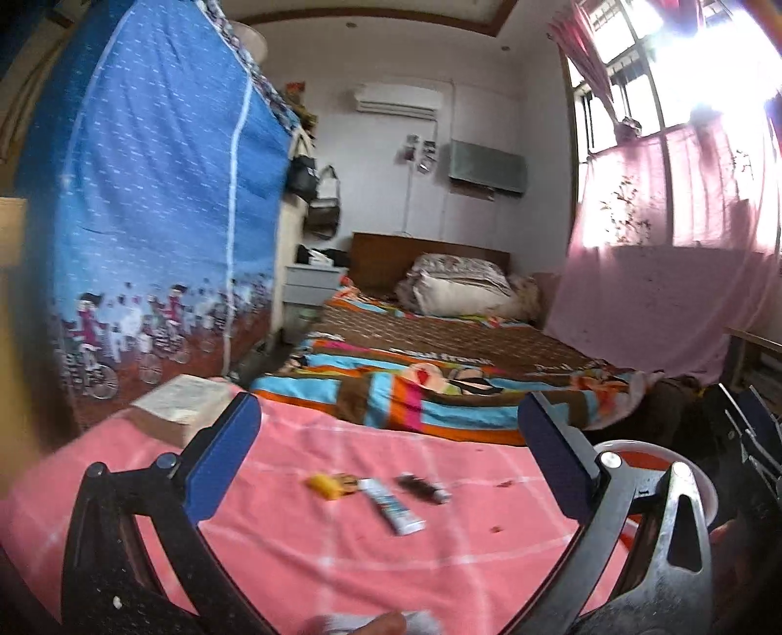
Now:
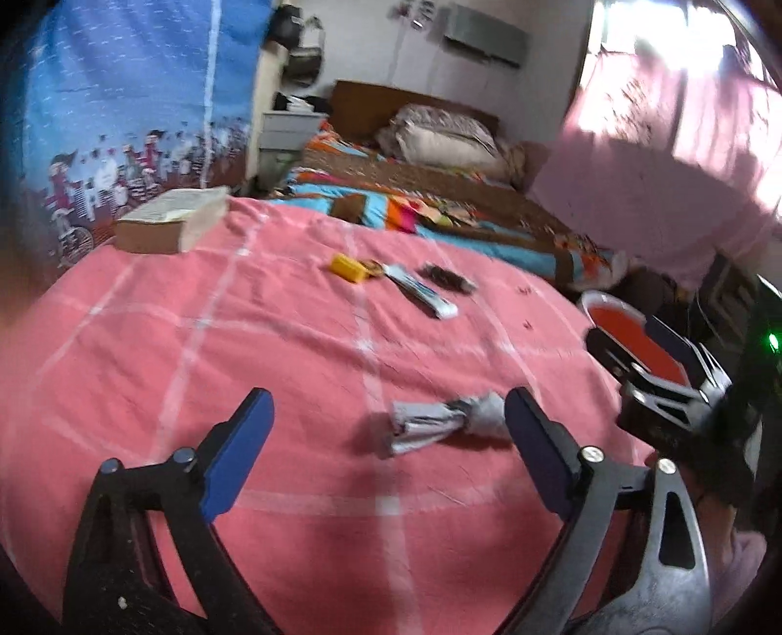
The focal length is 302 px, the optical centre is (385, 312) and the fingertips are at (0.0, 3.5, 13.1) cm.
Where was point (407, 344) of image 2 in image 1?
[364, 562]
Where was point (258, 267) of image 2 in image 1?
[247, 478]
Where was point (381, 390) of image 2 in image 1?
[332, 598]
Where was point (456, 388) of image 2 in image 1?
[396, 604]
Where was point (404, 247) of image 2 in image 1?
[387, 452]
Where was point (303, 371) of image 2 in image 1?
[271, 577]
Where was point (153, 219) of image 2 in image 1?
[161, 413]
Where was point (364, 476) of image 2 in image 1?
out of view
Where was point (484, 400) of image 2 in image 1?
[412, 616]
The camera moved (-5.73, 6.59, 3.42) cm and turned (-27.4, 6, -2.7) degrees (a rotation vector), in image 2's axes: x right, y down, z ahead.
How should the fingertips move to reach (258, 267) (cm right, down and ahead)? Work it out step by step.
In image 1: (247, 478)
Lens distortion: too large to triangulate
Depth by eye ≈ 22.7 cm
Right of the camera ≈ -10.3 cm
Down from the camera ≈ -3.6 cm
Offset = (right, down, depth) - fingertips = (-10.3, -3.6, 22.7) - (0.0, 3.5, 13.1) = (-10.3, -7.1, 9.6) cm
Between the fingers? no
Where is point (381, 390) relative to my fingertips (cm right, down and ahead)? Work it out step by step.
In image 1: (332, 598)
Lens distortion: too large to triangulate
Depth by eye ≈ 15.8 cm
Right of the camera = (x - centre x) × depth / focal length = (381 - 385) × 15.8 / 302 = -0.2 cm
Down from the camera = (y - centre y) × depth / focal length = (390 - 312) × 15.8 / 302 = 4.1 cm
Offset = (right, down, depth) - fingertips = (-0.2, 4.1, 15.8) - (0.0, 3.5, 13.1) = (-0.2, 0.6, 2.7) cm
Between the fingers? no
